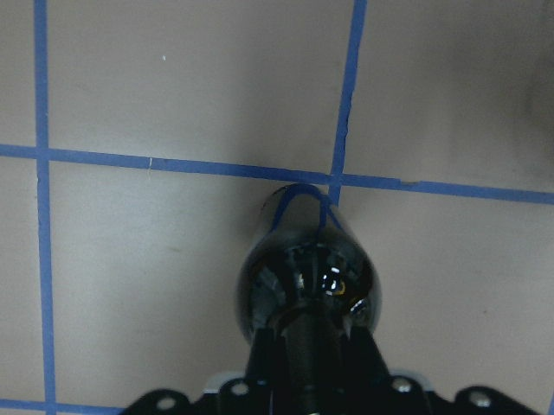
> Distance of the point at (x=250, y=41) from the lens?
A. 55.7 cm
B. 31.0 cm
B
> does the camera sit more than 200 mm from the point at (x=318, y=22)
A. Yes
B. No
A
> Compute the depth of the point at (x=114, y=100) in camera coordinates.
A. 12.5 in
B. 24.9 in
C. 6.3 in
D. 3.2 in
A
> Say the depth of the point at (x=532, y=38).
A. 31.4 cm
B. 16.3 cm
A
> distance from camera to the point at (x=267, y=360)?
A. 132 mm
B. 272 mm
A
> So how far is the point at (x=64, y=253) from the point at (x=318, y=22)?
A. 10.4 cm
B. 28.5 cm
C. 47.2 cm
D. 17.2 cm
B
